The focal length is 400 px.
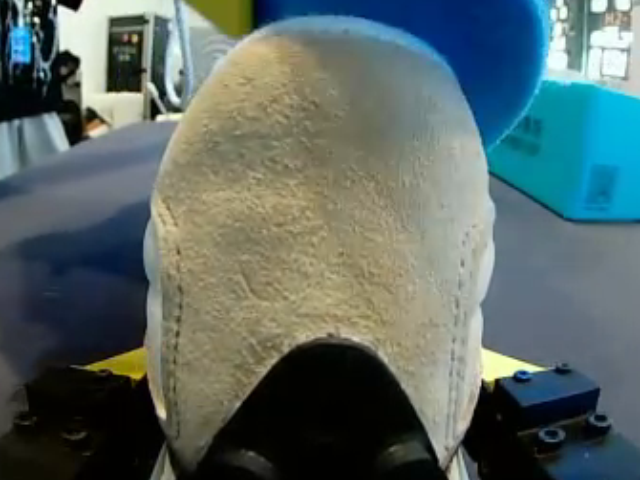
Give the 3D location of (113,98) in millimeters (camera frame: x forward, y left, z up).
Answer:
(3811, 2279, 1508)

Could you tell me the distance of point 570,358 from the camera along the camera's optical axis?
165mm

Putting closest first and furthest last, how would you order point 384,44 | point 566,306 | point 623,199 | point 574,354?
1. point 384,44
2. point 574,354
3. point 566,306
4. point 623,199

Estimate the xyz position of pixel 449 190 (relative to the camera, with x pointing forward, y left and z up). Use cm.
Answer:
(7.7, -2.6, 1.0)

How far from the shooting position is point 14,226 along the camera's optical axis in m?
0.257

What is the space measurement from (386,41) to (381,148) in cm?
2.1

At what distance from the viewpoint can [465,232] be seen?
0.260 ft

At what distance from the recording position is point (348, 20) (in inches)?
2.69

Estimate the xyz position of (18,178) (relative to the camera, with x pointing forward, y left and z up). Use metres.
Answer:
(0.372, 0.355, 0.062)

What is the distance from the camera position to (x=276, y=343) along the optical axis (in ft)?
0.229

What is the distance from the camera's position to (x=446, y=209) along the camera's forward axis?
0.077 meters

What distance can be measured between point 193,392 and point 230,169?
4.4cm

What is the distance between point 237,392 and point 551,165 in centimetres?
42.8

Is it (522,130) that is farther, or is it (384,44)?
(522,130)

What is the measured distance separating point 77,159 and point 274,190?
1.715 feet

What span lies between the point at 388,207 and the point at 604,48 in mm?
6596

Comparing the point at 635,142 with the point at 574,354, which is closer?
the point at 574,354

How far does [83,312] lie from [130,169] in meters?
0.304

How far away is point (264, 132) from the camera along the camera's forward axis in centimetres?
7.2

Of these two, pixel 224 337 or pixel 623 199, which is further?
pixel 623 199

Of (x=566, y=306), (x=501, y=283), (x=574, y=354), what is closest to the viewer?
(x=574, y=354)

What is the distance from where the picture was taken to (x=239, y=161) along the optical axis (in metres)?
0.074

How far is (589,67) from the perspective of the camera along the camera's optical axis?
4.688 m
